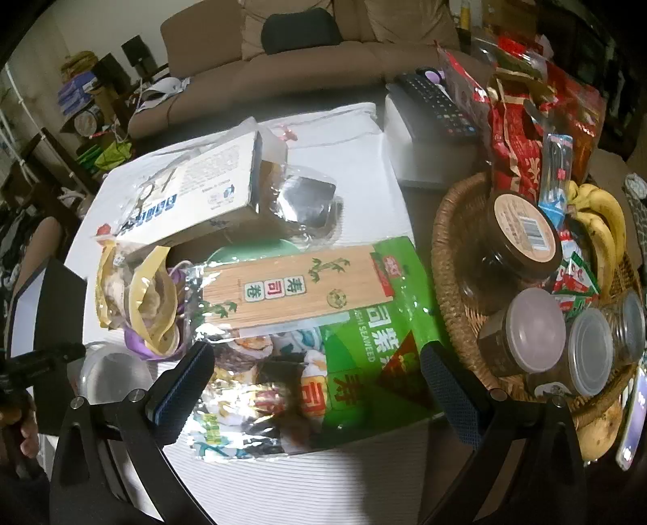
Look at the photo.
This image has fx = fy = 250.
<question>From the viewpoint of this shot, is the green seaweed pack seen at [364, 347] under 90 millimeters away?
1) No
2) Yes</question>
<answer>1)</answer>
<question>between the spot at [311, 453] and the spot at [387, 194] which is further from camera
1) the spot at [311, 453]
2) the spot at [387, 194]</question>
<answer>2)</answer>
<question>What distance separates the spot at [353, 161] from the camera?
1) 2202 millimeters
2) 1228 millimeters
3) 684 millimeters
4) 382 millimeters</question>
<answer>4)</answer>
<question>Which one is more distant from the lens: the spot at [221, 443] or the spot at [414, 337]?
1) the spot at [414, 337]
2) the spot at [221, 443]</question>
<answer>1)</answer>
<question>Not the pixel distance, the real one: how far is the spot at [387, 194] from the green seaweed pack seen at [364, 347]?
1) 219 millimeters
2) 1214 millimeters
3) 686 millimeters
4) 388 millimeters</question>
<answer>1)</answer>
